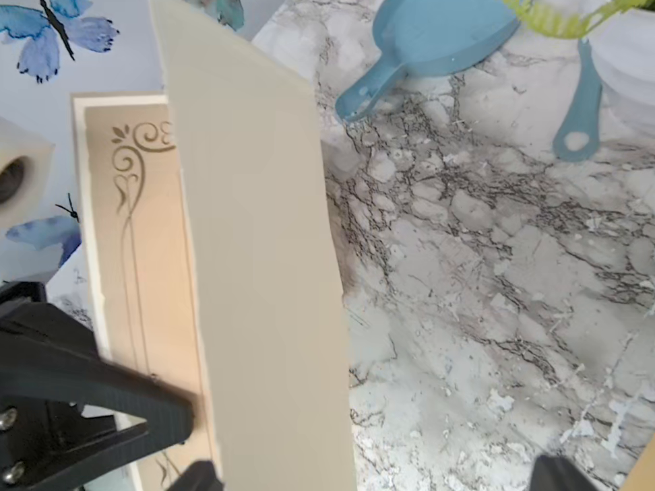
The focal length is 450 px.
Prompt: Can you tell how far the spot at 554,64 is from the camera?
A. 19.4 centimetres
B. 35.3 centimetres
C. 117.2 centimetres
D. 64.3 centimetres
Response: B

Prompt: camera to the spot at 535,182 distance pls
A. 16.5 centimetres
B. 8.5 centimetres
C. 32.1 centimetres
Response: C

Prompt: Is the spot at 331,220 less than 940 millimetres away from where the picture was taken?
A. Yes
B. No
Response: A

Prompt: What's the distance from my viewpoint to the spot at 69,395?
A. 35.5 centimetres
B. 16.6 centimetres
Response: B

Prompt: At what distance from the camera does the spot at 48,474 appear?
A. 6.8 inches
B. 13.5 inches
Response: A

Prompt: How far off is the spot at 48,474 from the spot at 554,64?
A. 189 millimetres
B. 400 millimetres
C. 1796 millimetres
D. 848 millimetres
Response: B

